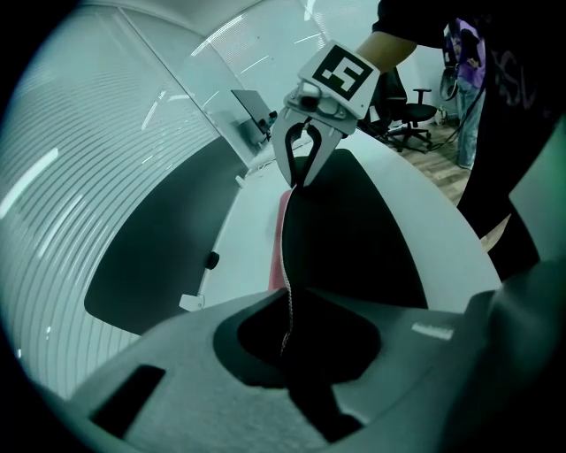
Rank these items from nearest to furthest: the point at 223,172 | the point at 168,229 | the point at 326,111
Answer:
the point at 326,111 → the point at 168,229 → the point at 223,172

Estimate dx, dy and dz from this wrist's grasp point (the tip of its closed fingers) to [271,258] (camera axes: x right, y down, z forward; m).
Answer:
(-0.038, 0.019, 0.156)

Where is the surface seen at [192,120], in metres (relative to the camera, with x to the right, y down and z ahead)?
(-0.428, -0.465, 0.443)

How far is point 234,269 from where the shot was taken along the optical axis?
302mm

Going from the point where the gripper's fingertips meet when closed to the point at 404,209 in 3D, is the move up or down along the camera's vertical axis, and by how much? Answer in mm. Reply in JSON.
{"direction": "up", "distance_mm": 77}

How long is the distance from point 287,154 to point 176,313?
394 mm

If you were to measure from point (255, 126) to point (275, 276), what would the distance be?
110.2 cm

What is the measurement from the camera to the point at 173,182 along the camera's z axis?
307 mm

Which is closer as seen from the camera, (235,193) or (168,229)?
(168,229)

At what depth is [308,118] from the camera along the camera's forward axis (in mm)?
153

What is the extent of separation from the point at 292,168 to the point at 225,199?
0.397m

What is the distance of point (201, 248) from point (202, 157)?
0.342m

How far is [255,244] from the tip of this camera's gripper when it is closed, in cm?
22.8

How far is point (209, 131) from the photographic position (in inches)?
21.13

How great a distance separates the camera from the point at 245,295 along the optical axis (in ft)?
0.799

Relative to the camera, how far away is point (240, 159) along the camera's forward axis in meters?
0.668

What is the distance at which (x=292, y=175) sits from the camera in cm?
18.6

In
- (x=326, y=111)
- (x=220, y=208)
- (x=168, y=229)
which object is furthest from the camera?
(x=220, y=208)

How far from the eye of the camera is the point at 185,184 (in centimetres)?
34.2

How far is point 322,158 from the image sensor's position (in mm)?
174

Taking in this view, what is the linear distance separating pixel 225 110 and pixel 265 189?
81.1 cm

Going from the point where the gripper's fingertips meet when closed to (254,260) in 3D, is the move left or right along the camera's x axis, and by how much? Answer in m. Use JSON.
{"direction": "left", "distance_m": 0.081}

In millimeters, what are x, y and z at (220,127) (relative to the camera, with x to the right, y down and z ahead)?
(-381, -549, 630)

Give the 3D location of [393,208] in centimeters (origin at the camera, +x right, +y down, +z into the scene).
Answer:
(18.3, -2.5, 19.5)

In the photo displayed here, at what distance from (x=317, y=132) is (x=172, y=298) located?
1.402ft

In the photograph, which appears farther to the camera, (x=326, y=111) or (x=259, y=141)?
(x=259, y=141)

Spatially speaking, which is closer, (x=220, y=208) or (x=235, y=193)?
(x=220, y=208)
